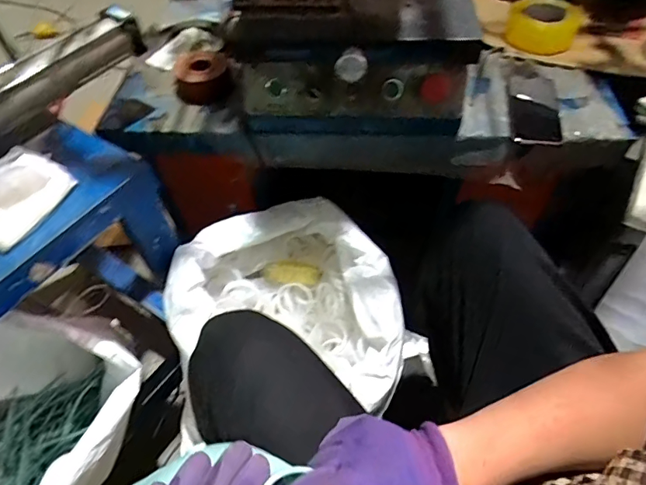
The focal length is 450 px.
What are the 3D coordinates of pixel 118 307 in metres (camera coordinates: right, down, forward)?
(-0.547, 0.173, 1.190)

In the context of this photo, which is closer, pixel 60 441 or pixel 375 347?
pixel 375 347

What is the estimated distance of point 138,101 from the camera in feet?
2.54

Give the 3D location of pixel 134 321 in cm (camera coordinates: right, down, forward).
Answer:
(-51.1, 21.4, 120.8)

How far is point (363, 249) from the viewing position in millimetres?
723

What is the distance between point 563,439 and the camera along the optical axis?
1.139 ft

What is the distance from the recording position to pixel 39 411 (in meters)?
0.80

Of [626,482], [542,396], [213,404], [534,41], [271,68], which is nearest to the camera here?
[626,482]

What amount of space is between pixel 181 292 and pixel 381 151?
40.1 centimetres

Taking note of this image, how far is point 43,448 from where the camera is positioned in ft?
2.44

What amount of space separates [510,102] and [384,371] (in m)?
0.49

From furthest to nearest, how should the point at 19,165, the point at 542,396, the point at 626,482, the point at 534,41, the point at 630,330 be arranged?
the point at 534,41 → the point at 630,330 → the point at 19,165 → the point at 542,396 → the point at 626,482

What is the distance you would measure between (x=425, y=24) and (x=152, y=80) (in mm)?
514

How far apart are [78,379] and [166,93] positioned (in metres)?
0.58

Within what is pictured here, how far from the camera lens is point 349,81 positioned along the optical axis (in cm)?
64.2

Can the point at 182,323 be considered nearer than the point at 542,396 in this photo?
No

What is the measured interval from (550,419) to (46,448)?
2.566 feet

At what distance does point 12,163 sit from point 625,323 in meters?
0.80

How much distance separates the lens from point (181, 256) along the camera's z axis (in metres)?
0.69

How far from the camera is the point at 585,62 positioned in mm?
777

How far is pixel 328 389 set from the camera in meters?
0.50

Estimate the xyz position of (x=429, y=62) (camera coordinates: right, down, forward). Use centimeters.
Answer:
(15.6, -26.3, 65.2)

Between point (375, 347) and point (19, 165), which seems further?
point (375, 347)
